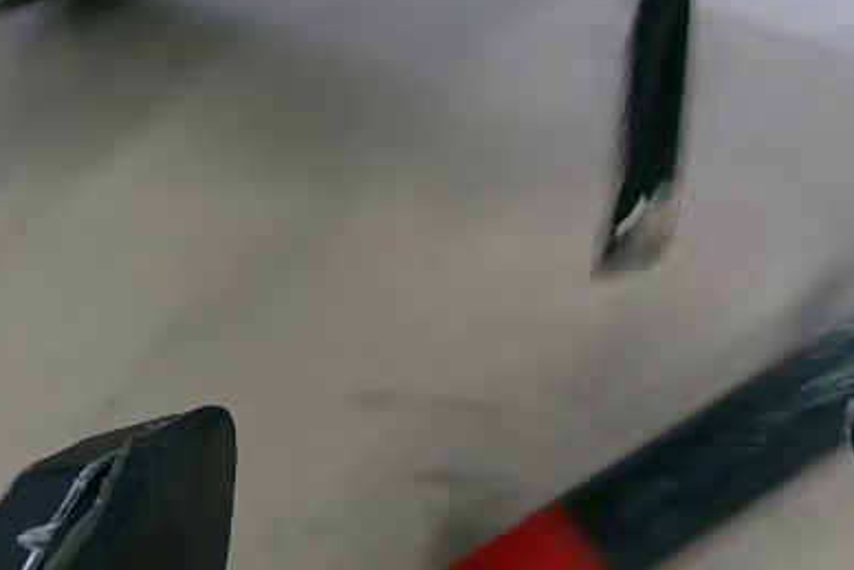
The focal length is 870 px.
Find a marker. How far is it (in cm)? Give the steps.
Position in the image: (714, 461)
Edges: (684, 420), (741, 509)
Span in pixels = sqrt((741 - 684)^2 + (509 - 420)^2) = 106 px
Actual span: about 1.6 cm
Distance from the camera = focal length * actual span / span in pixels = 870 * 1.6 / 106 = 13.1 cm
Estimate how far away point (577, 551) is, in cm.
13.4
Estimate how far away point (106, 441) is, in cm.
8.3
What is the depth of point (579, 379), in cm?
15.3
